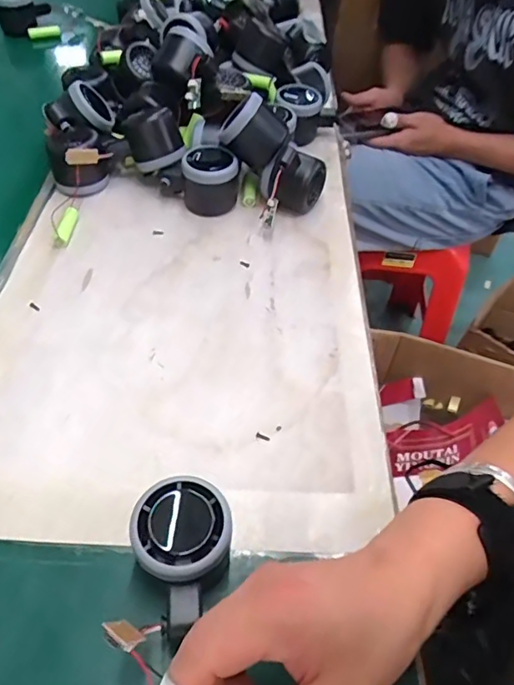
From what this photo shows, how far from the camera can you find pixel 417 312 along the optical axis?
1533mm

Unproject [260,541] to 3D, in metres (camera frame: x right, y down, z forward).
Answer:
(0.003, 0.133, 0.346)

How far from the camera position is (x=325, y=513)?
35.8 cm

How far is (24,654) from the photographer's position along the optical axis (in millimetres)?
298

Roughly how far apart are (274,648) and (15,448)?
255 mm

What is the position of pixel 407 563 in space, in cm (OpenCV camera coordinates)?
(6.9, 10.2, 23.8)

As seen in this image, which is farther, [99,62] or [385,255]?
[385,255]

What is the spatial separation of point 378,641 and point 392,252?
2.875ft

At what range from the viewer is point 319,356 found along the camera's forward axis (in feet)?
1.490

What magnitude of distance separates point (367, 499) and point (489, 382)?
0.649 meters

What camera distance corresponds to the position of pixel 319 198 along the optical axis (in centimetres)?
59.7

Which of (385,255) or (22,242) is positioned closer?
(22,242)

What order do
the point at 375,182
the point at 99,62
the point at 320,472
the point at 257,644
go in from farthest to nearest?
the point at 375,182 → the point at 99,62 → the point at 320,472 → the point at 257,644

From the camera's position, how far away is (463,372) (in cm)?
92.6

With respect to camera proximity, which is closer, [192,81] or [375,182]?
[192,81]

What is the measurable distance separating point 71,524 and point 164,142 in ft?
1.315

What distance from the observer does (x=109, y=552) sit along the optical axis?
0.337 meters

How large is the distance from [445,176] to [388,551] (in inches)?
30.29

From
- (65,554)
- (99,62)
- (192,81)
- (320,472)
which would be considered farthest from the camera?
(99,62)

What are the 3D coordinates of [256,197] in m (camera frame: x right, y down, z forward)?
(0.000, -0.163, 0.584)

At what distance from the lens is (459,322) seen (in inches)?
63.37

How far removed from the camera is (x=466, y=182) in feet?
2.867

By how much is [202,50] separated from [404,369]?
0.633 m
